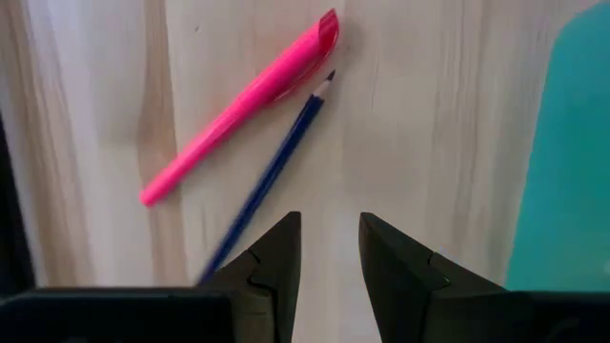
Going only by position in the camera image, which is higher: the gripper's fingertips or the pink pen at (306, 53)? the pink pen at (306, 53)
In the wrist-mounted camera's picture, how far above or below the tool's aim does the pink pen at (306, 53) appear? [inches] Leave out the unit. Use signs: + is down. -2
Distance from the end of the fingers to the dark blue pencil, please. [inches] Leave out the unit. 3
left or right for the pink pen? left
